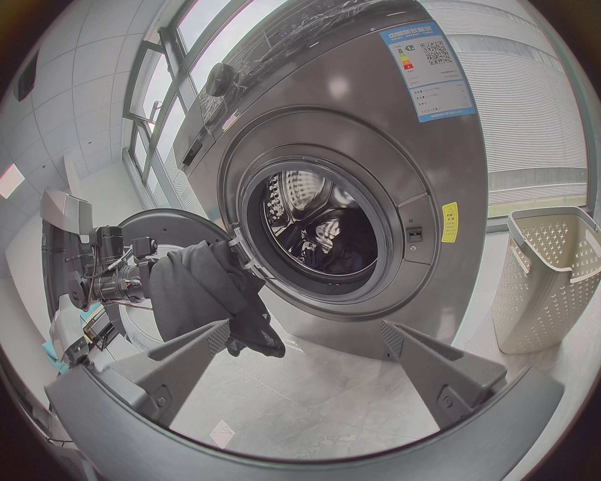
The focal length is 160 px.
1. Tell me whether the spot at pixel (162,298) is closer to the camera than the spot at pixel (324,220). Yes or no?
yes
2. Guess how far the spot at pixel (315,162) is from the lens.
8.1 inches
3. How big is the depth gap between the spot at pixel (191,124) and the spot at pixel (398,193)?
3.1 inches
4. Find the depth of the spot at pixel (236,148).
9.9 inches
